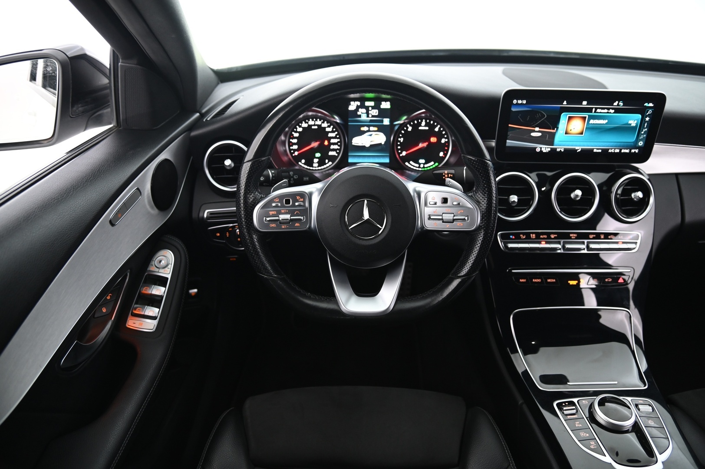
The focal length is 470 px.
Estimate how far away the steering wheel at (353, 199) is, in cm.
70.0
